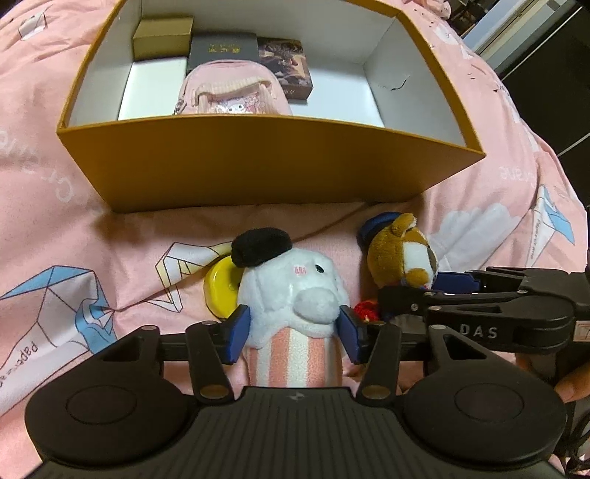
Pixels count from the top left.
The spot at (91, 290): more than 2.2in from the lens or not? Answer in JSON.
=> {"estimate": true}
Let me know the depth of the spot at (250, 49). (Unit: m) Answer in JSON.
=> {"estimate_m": 0.24}
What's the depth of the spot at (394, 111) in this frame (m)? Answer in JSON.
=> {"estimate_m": 0.29}
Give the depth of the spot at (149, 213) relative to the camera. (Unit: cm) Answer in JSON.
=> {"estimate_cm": 19}
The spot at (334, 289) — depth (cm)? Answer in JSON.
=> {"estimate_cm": 15}
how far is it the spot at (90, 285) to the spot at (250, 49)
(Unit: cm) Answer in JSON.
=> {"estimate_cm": 27}
